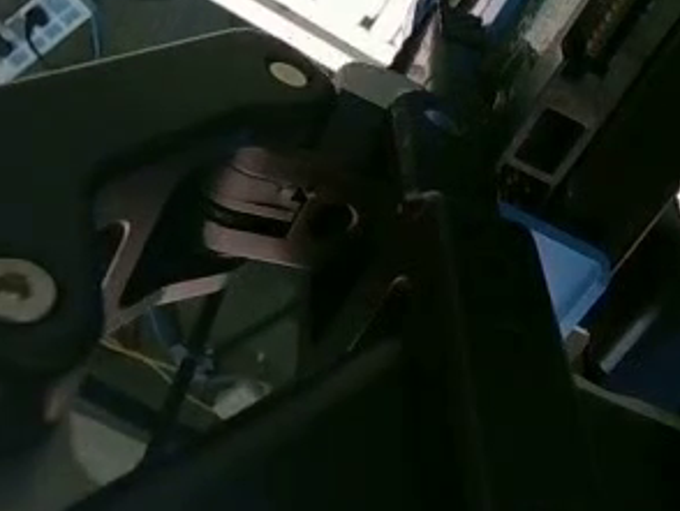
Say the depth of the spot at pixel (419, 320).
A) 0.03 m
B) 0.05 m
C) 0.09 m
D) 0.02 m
C) 0.09 m
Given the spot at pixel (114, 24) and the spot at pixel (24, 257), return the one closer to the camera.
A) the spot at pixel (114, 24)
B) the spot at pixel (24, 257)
B) the spot at pixel (24, 257)
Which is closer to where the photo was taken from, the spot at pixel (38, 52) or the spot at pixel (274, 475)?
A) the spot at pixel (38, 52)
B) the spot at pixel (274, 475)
B) the spot at pixel (274, 475)
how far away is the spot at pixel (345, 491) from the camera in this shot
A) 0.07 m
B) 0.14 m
A) 0.07 m
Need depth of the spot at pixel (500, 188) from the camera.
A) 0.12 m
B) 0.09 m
A) 0.12 m
